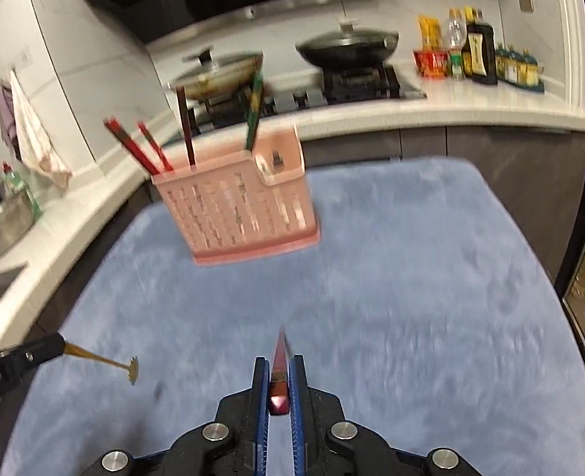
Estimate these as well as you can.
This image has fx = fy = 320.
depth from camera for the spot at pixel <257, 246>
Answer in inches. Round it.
17in

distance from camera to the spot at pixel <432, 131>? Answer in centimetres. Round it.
71cm

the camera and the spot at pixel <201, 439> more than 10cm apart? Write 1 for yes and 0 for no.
0

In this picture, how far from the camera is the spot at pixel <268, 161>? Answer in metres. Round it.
0.42m

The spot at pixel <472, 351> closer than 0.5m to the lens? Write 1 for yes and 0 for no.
1

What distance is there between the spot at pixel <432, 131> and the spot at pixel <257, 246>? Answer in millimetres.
548mm

